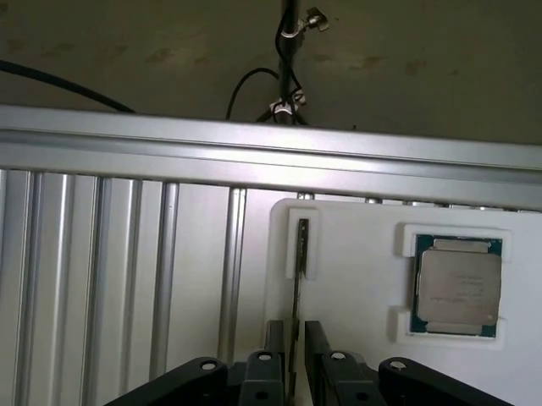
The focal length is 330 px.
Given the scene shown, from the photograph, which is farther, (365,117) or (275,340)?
(365,117)

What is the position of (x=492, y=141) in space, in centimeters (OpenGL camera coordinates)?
(13.1, 3.9, -19.5)

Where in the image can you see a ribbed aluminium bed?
[102, 280]

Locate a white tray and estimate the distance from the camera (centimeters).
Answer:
(356, 255), 18.7 centimeters

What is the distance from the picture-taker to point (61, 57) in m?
1.064

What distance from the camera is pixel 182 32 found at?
106.7 cm

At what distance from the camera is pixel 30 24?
1.071 meters

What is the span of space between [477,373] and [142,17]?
1252mm

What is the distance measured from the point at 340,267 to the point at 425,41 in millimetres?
1130

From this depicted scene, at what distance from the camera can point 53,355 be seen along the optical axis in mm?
195

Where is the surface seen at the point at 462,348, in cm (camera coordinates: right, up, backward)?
(10.8, -8.0, -18.5)

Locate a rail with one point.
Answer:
(254, 156)

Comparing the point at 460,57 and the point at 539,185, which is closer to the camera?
the point at 539,185

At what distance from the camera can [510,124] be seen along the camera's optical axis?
1035 mm

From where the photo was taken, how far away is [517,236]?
0.186m

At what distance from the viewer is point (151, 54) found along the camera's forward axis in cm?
106.4

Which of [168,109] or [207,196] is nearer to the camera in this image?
[207,196]

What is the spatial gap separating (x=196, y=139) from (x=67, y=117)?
7.8 centimetres

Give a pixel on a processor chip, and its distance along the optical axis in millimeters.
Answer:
(457, 283), 173 millimeters

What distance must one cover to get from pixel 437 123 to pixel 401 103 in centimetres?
12.8

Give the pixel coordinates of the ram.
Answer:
[298,287]

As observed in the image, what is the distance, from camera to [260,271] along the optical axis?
194 millimetres

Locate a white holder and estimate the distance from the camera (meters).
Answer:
(303,245), 0.167 meters
